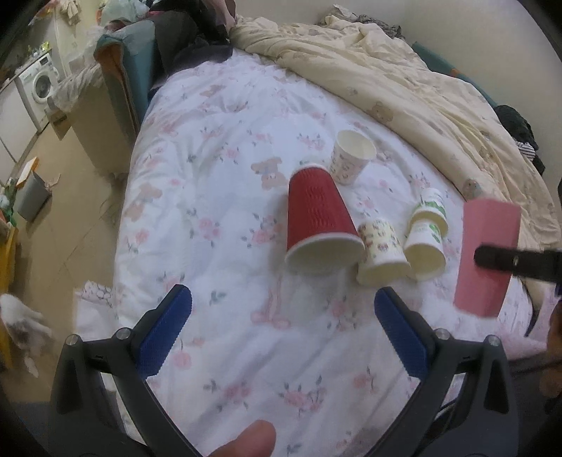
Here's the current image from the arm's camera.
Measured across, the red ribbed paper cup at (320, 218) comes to 7.1 centimeters.
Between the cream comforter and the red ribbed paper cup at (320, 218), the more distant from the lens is the cream comforter.
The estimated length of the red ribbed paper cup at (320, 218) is 13.0 centimeters.
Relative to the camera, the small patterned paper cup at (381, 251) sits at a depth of 22.9 centimeters.
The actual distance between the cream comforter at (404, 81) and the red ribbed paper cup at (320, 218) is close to 76.1 centimeters.
